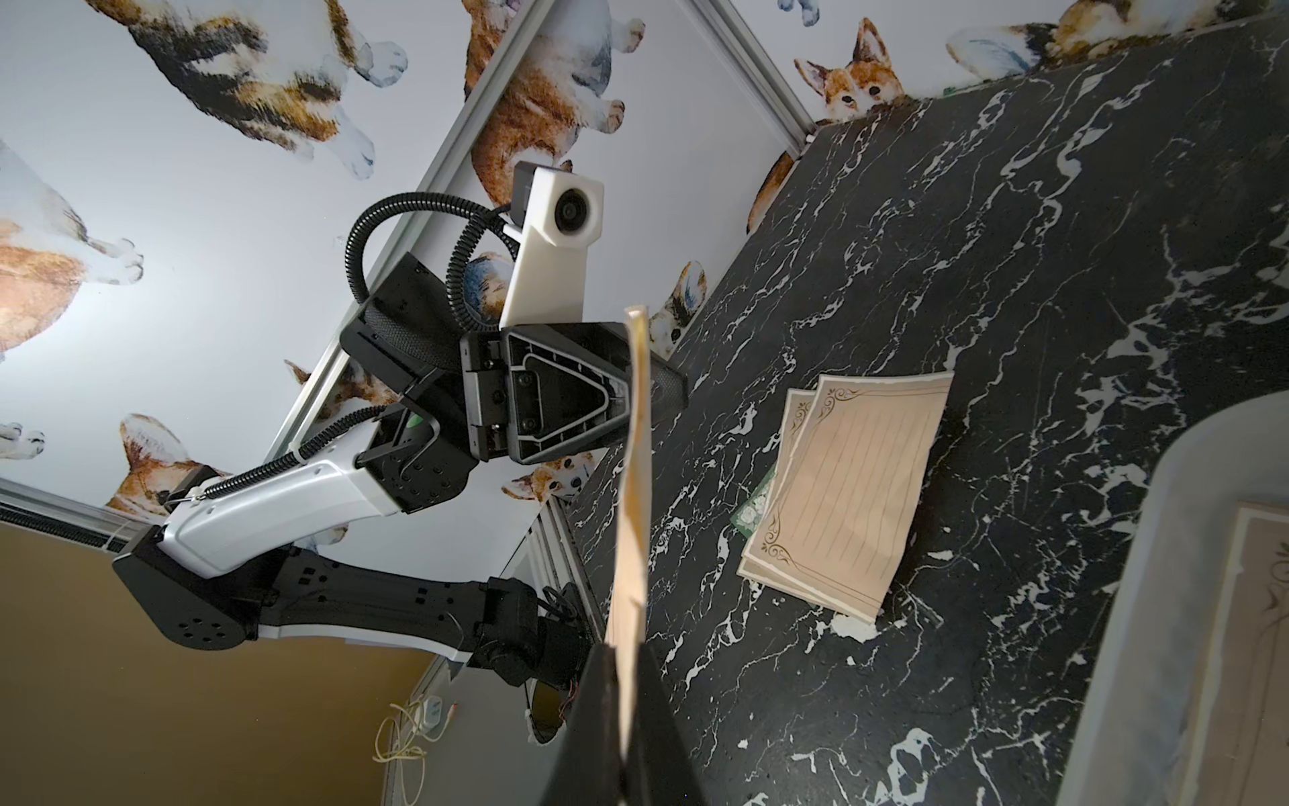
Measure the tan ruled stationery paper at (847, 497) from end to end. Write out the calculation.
Physical size ≈ 18.4 cm
Edges: (809, 589), (898, 378)
Apparent size = √((898 − 809)² + (589 − 378)²) = 229 px
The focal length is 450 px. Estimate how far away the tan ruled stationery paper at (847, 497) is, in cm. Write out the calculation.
Depth = focal length × physical size ÷ apparent size = 450 × 18.4 ÷ 229 = 36.2 cm
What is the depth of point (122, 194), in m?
0.52
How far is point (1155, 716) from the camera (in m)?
0.20
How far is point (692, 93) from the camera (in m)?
0.68
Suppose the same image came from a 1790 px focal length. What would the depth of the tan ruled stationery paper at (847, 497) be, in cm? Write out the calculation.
Depth = focal length × physical size ÷ apparent size = 1790 × 18.4 ÷ 229 = 143.8 cm
